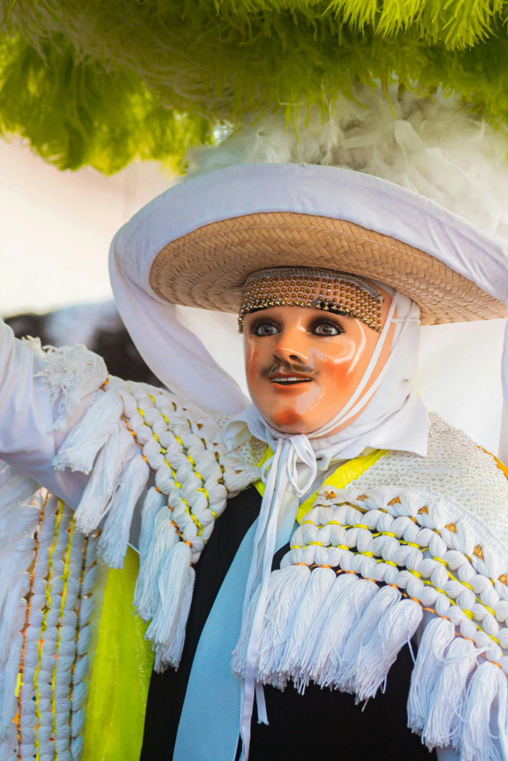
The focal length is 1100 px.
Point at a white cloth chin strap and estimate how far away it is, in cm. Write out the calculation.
Position in the image: (368, 373)
Opposite edges: (325, 435), (412, 303)
Apparent span = √((412 - 325)² + (435 - 303)²) = 158 px
True span ≈ 19.0 cm
Depth = focal length × true span / apparent span = 1100 × 19.0 / 158 = 132.3 cm
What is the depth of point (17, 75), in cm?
147.1
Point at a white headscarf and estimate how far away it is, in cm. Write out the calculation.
Position in the image: (304, 453)
Opposite edges: (243, 753), (415, 304)
Apparent span = √((415 - 243)² + (753 - 304)²) = 481 px
True span ≈ 58.5 cm
Depth = focal length × true span / apparent span = 1100 × 58.5 / 481 = 133.8 cm
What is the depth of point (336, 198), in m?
1.244
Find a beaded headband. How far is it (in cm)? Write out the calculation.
Position in the image: (312, 293)
Opposite edges: (244, 287), (382, 299)
Apparent span = √((382 - 244)² + (299 - 287)²) = 139 px
True span ≈ 16.6 cm
Depth = focal length × true span / apparent span = 1100 × 16.6 / 139 = 131.4 cm
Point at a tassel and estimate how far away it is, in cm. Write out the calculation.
Position in the image: (279, 620)
Opposite edges: (264, 683), (292, 565)
Apparent span = √((292 - 264)² + (683 - 565)²) = 121 px
True span ≈ 13.2 cm
Depth = focal length × true span / apparent span = 1100 × 13.2 / 121 = 120.0 cm
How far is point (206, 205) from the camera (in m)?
1.302
